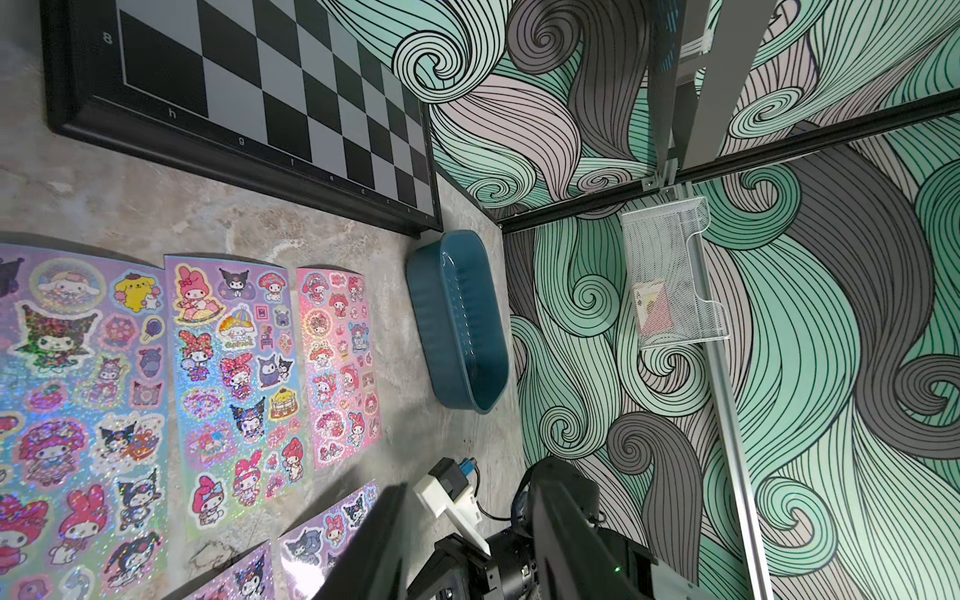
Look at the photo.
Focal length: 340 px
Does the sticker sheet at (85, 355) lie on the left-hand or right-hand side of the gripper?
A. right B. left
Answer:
B
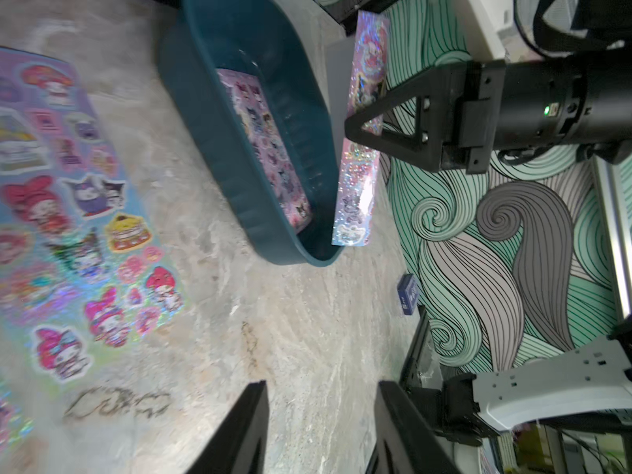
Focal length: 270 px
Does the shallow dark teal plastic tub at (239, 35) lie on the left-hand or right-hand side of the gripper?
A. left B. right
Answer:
A
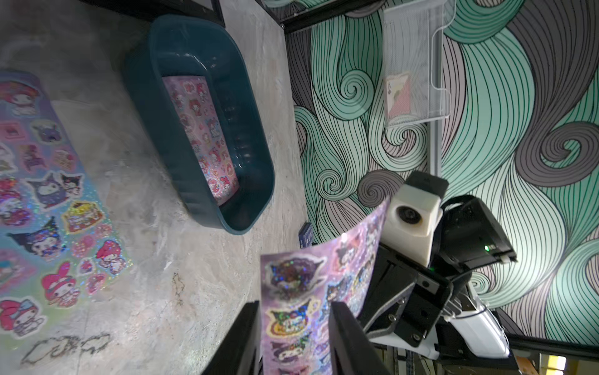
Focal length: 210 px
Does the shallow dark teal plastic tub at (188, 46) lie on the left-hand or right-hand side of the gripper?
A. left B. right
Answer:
A
